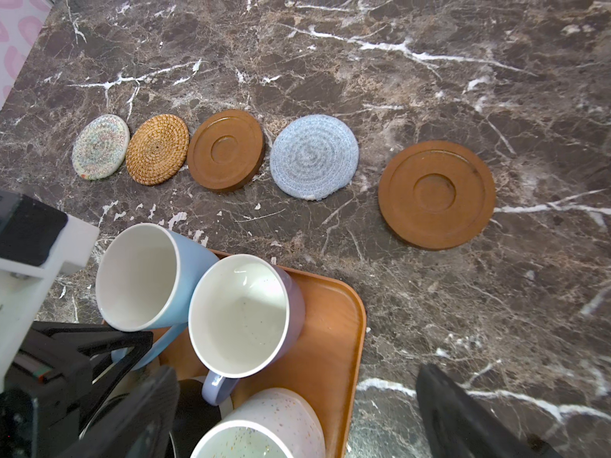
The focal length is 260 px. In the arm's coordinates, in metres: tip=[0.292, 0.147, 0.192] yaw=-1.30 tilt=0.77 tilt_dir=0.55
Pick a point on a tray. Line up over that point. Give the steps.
Tray: at (331, 312)
Spot straight below the gripper: (338, 334)
Error right in the picture ≈ -0.006 m
Error up in the picture ≈ 0.019 m
Picture right, in the arm's axes = (cos(yaw), sin(yaw)) = (cos(-1.30), sin(-1.30)) = (0.267, -0.964)
Picture up, in the arm's axes = (-sin(yaw), cos(yaw)) = (0.964, 0.267)
Move = error right × picture right + error up × picture up = -0.006 × (0.267, -0.964) + 0.019 × (0.964, 0.267) = (0.017, 0.011) m
New position = tip + move = (0.292, 0.147) + (0.017, 0.011) = (0.309, 0.158) m
Length of the move = √(0.017² + 0.011²) = 0.02025 m
Already lined up (within 0.02 m)? 0.02025 ≥ 0.02, so no
